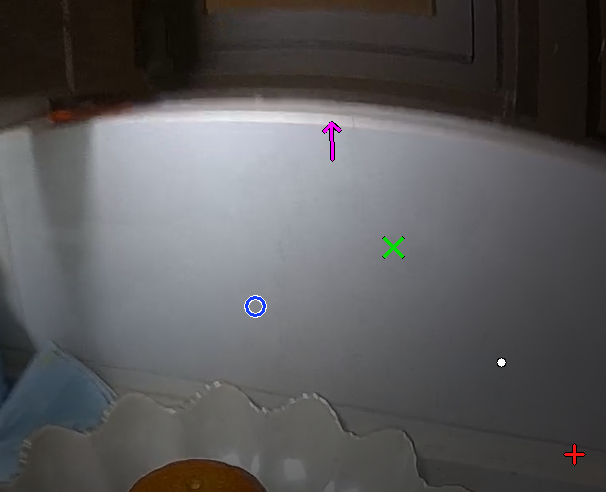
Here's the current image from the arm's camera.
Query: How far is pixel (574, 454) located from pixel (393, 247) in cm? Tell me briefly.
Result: Just about 20.0 cm.
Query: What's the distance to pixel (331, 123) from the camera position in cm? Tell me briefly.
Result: Maybe 27.4 cm.
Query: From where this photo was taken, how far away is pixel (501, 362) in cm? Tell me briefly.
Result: Depth: 29.3 cm.
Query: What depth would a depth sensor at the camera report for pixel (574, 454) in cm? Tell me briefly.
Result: Around 29.6 cm.
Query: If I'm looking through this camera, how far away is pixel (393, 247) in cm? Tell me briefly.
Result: About 28.7 cm from the camera.
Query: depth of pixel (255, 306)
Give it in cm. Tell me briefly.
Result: 31.4 cm, roughly.
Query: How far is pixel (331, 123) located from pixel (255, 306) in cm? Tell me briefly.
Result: Around 12.5 cm, point to point.
